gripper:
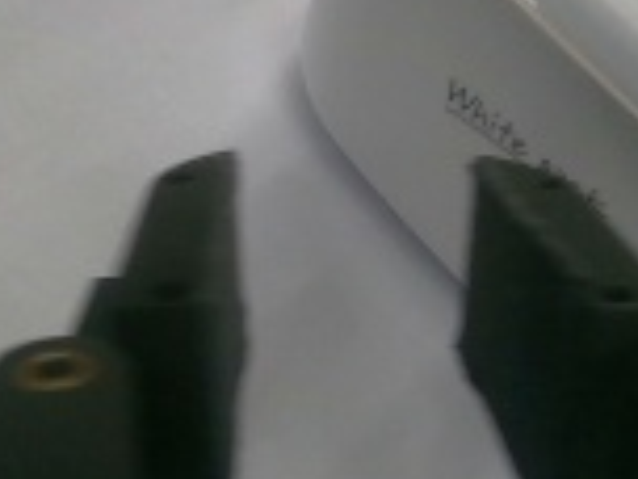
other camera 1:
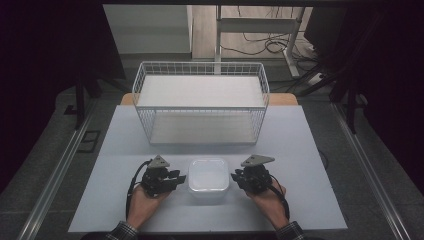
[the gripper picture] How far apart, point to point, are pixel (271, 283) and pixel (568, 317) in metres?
Best guess: 0.07 meters.
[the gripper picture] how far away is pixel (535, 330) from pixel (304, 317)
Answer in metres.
0.06 meters or so.
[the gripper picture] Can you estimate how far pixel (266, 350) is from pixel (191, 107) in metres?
Straight line: 0.04 meters.
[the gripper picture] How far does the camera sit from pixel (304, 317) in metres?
It's 0.14 meters away.
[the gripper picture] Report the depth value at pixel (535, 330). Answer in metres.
That's 0.09 meters.
